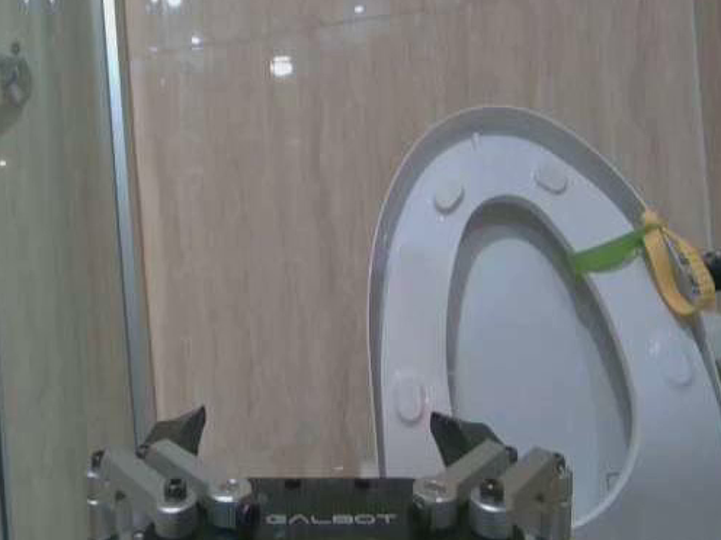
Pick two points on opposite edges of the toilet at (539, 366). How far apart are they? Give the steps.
Physical size: about 35.8 cm
Opposite edges: (372, 383), (708, 350)
Size in pixels = sqrt((708 - 372)^2 + (383 - 350)^2) = 338 px
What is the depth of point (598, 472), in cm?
56.2
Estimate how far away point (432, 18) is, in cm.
85.1
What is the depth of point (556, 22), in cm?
84.2
